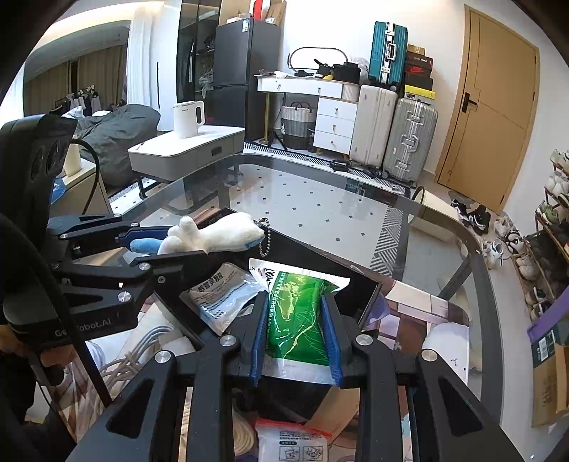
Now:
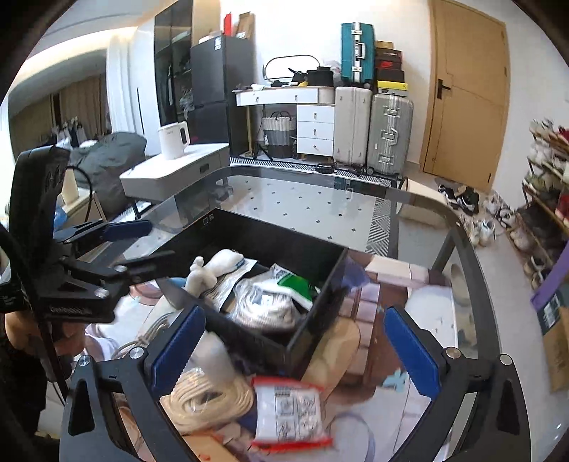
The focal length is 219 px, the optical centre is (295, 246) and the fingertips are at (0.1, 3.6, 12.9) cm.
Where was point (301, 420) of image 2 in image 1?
out of view
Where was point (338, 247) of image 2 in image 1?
[369, 281]
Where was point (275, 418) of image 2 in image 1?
out of view
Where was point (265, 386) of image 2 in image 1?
[269, 431]
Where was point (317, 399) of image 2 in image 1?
[325, 448]
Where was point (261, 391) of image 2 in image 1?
[265, 437]
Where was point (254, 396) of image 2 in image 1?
[255, 439]
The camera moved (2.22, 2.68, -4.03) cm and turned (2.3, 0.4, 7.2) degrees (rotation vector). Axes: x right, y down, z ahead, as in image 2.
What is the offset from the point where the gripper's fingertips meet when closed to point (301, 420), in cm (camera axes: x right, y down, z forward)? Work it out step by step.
In image 1: out of view, so can't triangulate
Depth by eye ~ 12.4 cm
Right of the camera ~ 0.4 cm
Down from the camera ~ 12.9 cm
From the fingertips = (right, down, depth) - fingertips = (0.4, 12.9, 12.4) - (0.1, 3.6, 12.9) = (0.3, 9.3, -0.5) cm
Would closing now pinch that exact spot? no
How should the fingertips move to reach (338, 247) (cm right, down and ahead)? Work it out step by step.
In image 1: (369, 281)
Lens distortion: too large to triangulate
Depth by eye ~ 20.8 cm
Right of the camera = (x - centre x) * depth / focal length = (338 - 295) * 20.8 / 219 = 4.1 cm
Down from the camera = (y - centre y) * depth / focal length = (247 - 246) * 20.8 / 219 = 0.1 cm
From the fingertips = (right, down, depth) - fingertips = (4.1, 0.1, 20.8) - (0.1, 3.6, 12.9) = (4.0, -3.5, 7.9) cm
Would closing now pinch that exact spot? no
